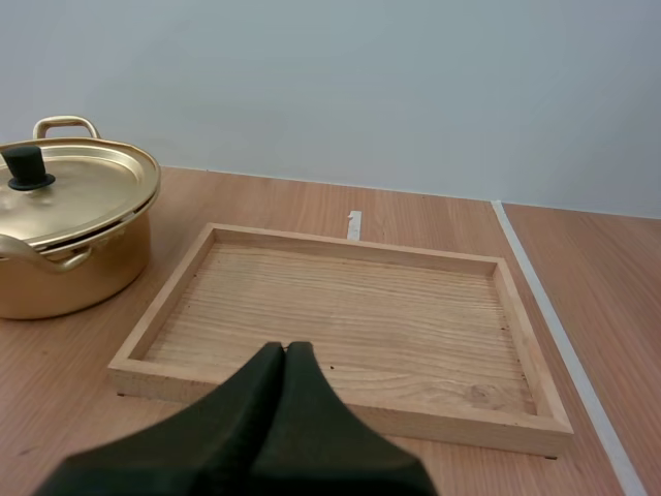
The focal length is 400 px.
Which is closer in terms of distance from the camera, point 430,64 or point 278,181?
point 430,64

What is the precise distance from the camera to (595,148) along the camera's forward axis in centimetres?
42.9

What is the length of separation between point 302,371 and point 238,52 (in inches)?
15.79

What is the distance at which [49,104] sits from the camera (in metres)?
0.47

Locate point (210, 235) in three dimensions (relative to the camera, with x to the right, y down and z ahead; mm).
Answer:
(-106, -14, 346)

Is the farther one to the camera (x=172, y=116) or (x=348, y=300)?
(x=172, y=116)

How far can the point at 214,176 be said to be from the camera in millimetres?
483

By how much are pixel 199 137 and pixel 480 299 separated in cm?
35.7

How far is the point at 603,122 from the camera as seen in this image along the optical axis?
41.3cm

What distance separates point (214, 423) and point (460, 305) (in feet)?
0.90

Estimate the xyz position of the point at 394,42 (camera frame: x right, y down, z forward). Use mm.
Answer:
(59, -203, 390)

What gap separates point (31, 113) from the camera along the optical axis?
18.66 inches

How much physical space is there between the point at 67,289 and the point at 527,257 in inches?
15.17

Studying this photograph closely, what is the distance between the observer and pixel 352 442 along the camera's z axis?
0.06 m

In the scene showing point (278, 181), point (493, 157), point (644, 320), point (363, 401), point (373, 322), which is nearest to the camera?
point (363, 401)

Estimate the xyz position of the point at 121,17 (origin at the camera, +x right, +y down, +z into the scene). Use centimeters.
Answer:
(-21.4, -23.6, 40.1)

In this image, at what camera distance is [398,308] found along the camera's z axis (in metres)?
0.31

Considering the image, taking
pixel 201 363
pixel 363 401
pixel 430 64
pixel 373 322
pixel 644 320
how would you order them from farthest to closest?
pixel 430 64 → pixel 644 320 → pixel 373 322 → pixel 201 363 → pixel 363 401

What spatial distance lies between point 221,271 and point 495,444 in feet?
0.75

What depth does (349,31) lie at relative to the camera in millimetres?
388

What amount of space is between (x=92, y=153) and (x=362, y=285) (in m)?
0.26

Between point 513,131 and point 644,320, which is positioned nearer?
point 644,320

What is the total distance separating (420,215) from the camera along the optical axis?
43.9 centimetres
